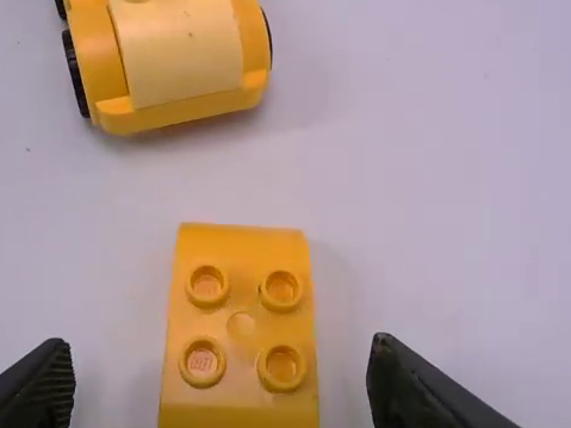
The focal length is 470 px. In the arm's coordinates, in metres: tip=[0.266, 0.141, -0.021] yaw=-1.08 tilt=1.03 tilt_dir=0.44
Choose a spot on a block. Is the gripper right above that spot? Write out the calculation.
Block: at (240, 317)
Going straight down, the gripper lands at: (219, 363)
Gap right in the image ≈ 0.004 m
Gap up in the image ≈ 0.009 m
Image right, in the arm's axes = (cos(yaw), sin(yaw)) = (cos(-1.08), sin(-1.08)) = (0.471, -0.882)
Image up, in the arm's axes = (-sin(yaw), cos(yaw)) = (0.882, 0.471)
Move = gap right × image right + gap up × image up = 0.004 × (0.471, -0.882) + 0.009 × (0.882, 0.471) = (0.010, 0.001) m
Target = tip + move = (0.266, 0.141) + (0.010, 0.001) = (0.276, 0.142) m
Length of the move = √(0.010² + 0.001²) = 0.010 m
Lined up (within 0.02 m)? 0.010 < 0.02, so yes
